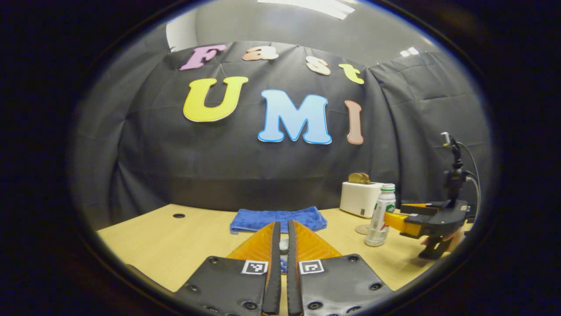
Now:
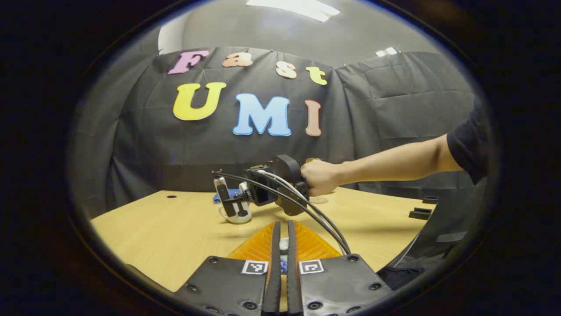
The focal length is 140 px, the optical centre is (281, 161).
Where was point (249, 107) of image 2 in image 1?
[279, 106]
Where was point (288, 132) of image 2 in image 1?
[328, 140]
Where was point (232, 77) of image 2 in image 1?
[255, 72]
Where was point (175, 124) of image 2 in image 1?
[184, 127]
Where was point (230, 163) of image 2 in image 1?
[254, 178]
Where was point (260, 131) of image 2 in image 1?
[293, 137]
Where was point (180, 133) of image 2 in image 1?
[191, 138]
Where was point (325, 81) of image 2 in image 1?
[362, 80]
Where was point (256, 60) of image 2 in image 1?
[281, 54]
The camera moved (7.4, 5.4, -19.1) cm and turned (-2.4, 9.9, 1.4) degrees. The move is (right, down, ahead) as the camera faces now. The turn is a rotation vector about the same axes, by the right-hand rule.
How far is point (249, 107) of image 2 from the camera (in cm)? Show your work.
In image 1: (279, 106)
Lens distortion: too large to triangulate
Estimated depth: about 85.7 cm
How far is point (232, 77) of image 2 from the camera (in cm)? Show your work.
In image 1: (255, 72)
Lens distortion: too large to triangulate
Estimated depth: about 82.1 cm
